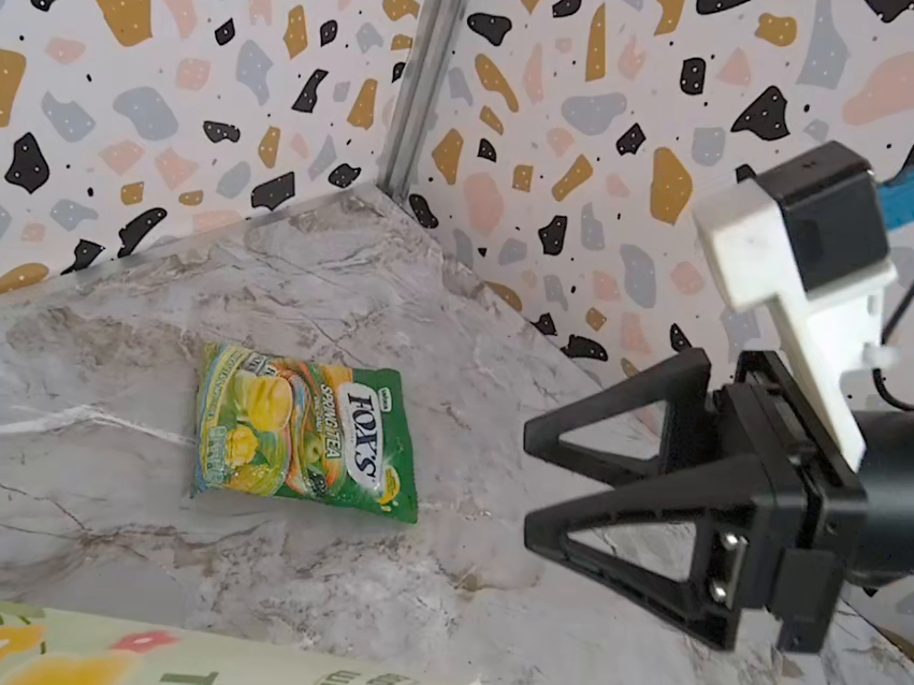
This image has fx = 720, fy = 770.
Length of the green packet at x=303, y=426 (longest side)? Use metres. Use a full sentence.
Judging from the image, the green packet at x=303, y=426 is about 0.159 metres long.
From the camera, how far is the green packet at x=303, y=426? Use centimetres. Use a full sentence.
The green packet at x=303, y=426 appears at a camera distance of 50.8 centimetres.
